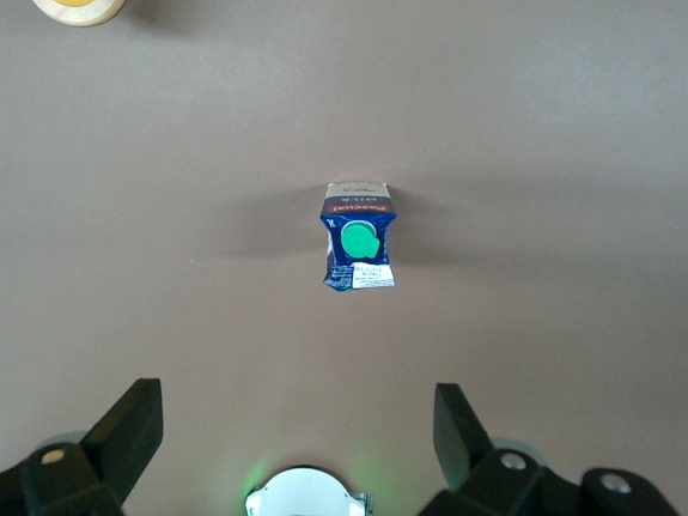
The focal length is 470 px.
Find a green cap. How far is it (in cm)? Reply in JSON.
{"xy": [360, 240], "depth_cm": 41.9}
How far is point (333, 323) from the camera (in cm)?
66.4
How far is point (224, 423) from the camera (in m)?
0.716
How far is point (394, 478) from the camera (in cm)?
72.9
